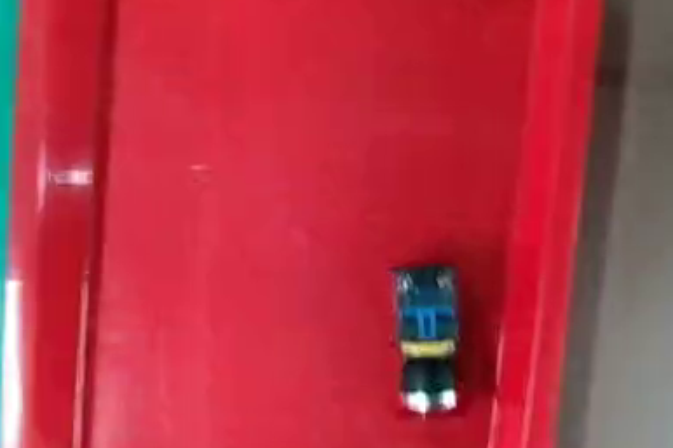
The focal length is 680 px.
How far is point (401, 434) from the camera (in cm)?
34.9
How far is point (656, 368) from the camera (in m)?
0.349
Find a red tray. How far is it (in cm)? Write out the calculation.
Location: (302, 82)
Edges: (14, 198), (573, 249)
Size in the image = √((573 - 14)² + (249 - 198)²) = 561 px
Physical size ≈ 26.2 cm
Distance from the camera = focal length × physical size / size in the image = 680 × 26.2 / 561 = 31.8 cm
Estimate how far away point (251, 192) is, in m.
0.341
